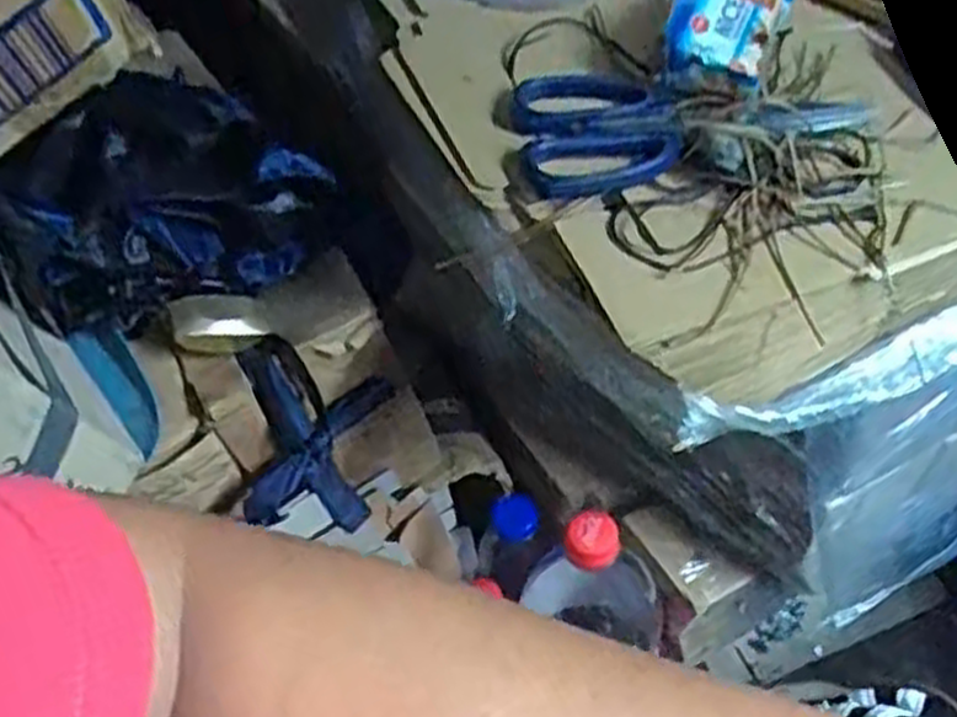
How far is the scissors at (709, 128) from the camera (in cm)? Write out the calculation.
Edge pixels: (514, 160), (864, 109)
Real span parallel to the image plane ≈ 17.3 cm
Apparent span = √((864 - 514)² + (160 - 109)²) = 354 px
Focal length ≈ 980 px
Depth = focal length · real span / apparent span = 980 · 17.3 / 354 = 47.9 cm
